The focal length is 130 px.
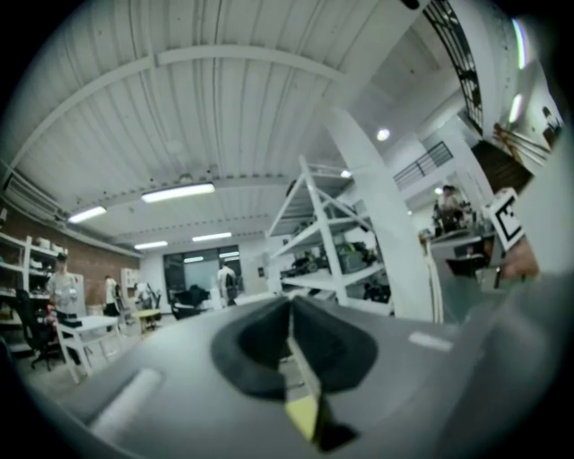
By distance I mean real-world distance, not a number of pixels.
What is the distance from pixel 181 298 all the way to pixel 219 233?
3403 millimetres

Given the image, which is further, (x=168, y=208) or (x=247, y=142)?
(x=168, y=208)

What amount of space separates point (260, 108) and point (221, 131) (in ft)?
1.86

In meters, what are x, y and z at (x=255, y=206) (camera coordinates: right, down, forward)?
(-0.936, -0.643, 3.618)

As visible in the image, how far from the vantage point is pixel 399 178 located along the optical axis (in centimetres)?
509.9

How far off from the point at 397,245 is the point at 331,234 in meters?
0.80

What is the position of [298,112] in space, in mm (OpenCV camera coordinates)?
(115, -1486, 1378)

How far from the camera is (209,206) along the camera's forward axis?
298.2cm

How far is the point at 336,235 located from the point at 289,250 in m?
0.68

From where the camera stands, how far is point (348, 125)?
1007 millimetres

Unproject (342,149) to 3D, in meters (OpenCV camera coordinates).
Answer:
(0.510, -0.776, 1.130)

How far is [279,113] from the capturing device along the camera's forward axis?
4.428 feet

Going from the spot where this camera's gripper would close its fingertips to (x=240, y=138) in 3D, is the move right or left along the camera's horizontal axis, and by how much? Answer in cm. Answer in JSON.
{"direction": "left", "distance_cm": 66.6}

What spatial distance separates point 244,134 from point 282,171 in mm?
1068

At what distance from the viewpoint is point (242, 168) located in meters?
2.12

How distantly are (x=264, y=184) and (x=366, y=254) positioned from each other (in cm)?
205.8

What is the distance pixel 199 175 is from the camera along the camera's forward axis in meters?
1.95

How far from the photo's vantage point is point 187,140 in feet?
4.28

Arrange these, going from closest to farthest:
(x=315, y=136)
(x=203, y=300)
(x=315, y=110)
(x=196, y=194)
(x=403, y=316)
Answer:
(x=403, y=316) < (x=315, y=110) < (x=315, y=136) < (x=196, y=194) < (x=203, y=300)

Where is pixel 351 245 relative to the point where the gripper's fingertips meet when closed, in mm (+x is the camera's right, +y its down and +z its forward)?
(503, 73, 937)

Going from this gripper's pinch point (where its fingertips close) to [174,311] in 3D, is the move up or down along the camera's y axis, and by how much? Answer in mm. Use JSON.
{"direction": "down", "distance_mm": 700}

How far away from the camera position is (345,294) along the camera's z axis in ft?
2.43

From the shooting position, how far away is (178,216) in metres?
2.90

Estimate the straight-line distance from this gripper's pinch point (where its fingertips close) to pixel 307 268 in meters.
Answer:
1.85

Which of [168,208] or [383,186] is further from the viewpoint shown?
[168,208]

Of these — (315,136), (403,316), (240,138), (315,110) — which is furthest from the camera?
(315,136)
